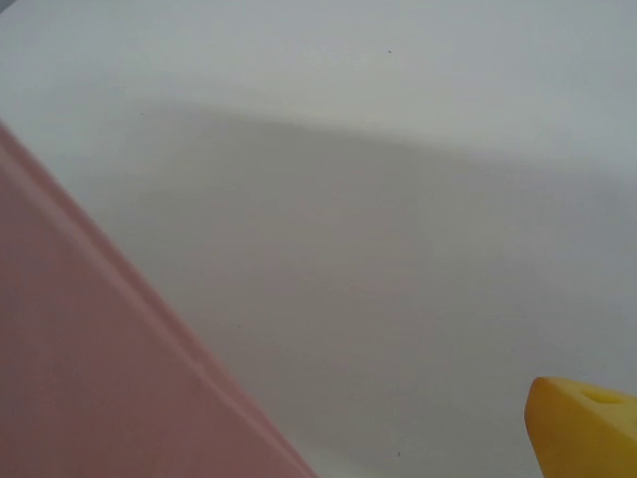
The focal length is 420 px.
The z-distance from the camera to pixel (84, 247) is 28 cm.
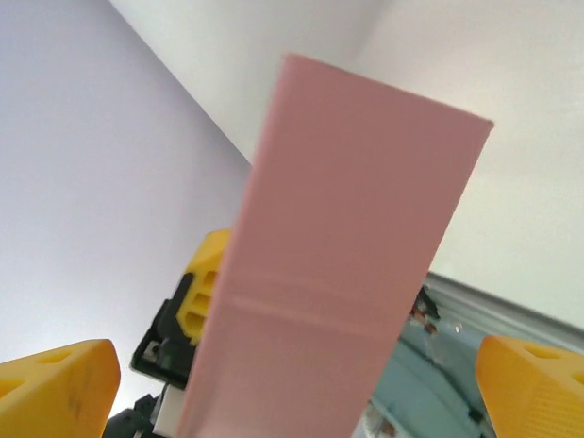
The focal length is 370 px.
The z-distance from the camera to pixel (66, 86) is 63 cm.
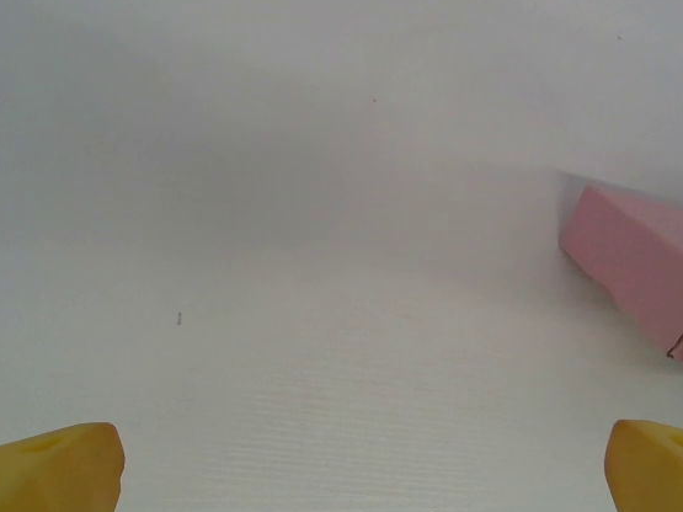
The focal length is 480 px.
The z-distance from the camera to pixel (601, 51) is 34 cm.
